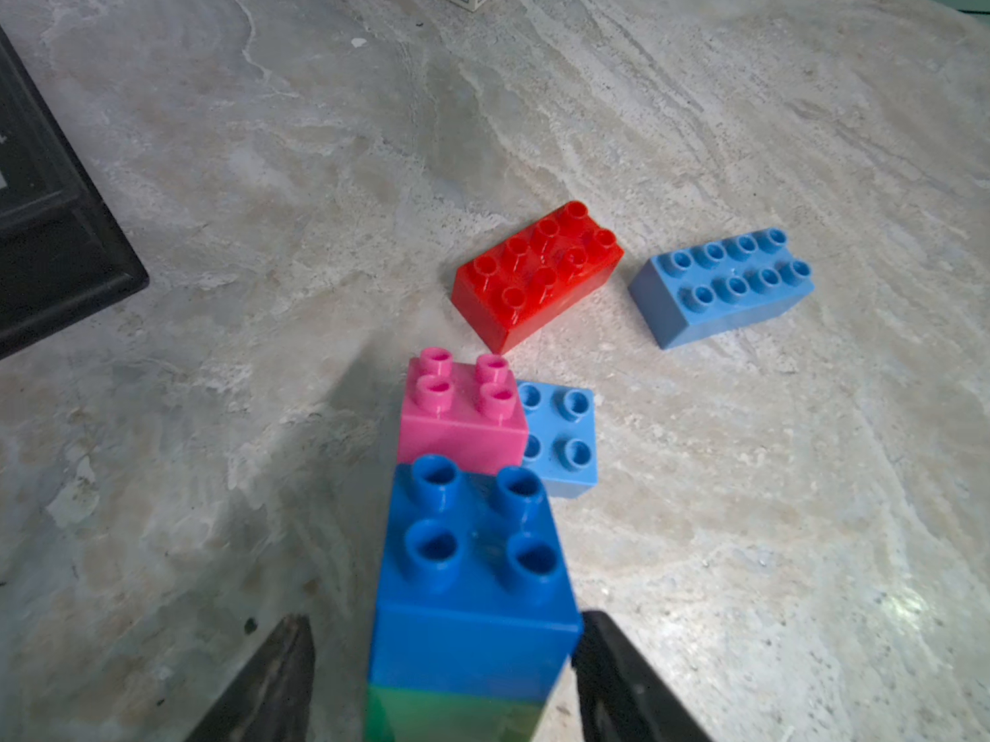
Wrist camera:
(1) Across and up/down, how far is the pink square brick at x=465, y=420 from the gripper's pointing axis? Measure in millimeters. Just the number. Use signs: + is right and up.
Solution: (5, 34)
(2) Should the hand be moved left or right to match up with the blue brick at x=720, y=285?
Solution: right
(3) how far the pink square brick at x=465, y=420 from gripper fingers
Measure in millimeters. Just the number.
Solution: 43
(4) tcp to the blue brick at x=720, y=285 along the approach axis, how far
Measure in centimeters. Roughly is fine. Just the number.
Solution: 11
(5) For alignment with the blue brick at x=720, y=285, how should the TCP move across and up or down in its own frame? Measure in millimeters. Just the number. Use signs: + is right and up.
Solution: (109, 41)
